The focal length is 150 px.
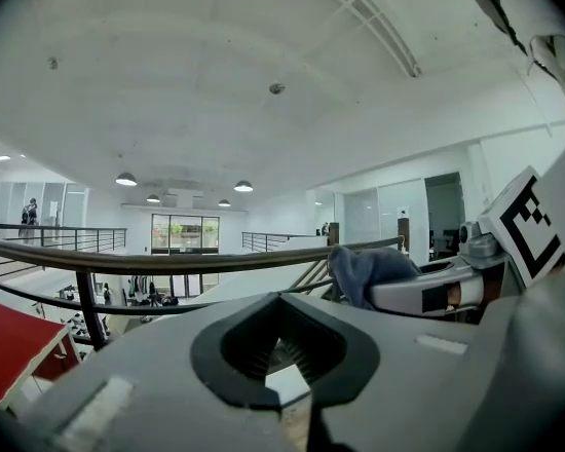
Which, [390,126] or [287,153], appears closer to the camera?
[390,126]

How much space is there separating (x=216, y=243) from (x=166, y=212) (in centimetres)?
296.8

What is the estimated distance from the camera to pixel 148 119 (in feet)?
7.638

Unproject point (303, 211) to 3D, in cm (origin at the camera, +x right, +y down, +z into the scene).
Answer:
(57.4, -40.4, 419.5)

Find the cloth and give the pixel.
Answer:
(366, 272)

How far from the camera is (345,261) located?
0.159 meters

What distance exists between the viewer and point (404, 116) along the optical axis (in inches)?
64.18

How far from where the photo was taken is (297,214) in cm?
441.3

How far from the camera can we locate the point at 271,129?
335.6cm

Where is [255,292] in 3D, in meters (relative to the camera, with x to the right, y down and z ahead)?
(-0.406, 1.012, 2.254)

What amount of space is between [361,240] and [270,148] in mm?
3840

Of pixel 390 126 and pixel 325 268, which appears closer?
pixel 390 126

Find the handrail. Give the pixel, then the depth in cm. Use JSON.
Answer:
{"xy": [202, 260], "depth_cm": 58.3}

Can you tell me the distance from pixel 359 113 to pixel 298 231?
318.1 centimetres

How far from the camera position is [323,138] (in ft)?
9.846

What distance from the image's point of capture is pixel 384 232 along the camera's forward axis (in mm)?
3843

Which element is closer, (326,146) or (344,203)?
(326,146)

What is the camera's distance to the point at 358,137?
2.335 meters

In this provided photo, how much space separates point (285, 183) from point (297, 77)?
2.702 meters
